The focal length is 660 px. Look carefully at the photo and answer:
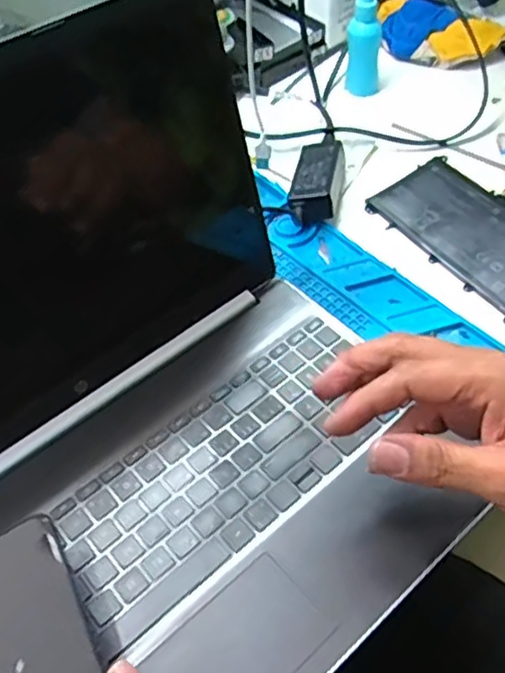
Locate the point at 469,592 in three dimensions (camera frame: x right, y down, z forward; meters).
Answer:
(0.186, 0.220, 0.551)

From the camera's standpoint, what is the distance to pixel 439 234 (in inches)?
22.33

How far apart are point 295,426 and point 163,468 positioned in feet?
0.303

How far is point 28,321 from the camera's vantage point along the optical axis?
0.772 metres

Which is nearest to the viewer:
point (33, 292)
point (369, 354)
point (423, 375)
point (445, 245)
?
point (423, 375)

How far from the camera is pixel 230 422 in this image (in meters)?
0.456

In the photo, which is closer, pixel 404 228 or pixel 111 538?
pixel 111 538

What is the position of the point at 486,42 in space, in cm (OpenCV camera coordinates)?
(27.5, -34.6, 75.8)

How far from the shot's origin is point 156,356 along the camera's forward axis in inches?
19.87

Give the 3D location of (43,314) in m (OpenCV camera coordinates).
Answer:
(-0.238, -0.024, 0.769)

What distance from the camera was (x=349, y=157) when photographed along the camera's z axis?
2.189 feet

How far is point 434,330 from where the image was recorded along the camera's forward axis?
50.2cm

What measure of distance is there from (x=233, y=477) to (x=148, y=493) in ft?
0.180

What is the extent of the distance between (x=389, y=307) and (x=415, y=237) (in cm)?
8.9

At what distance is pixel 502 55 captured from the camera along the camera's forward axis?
755 millimetres

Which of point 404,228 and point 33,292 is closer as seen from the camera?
point 404,228

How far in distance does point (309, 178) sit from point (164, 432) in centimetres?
27.0

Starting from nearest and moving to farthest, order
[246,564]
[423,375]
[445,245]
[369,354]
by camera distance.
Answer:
[423,375] → [369,354] → [246,564] → [445,245]

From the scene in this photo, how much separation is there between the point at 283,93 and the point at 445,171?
19.8cm

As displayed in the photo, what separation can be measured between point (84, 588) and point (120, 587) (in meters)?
0.021

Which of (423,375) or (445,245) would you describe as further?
(445,245)

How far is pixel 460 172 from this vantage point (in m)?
0.632

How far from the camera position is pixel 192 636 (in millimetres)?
369
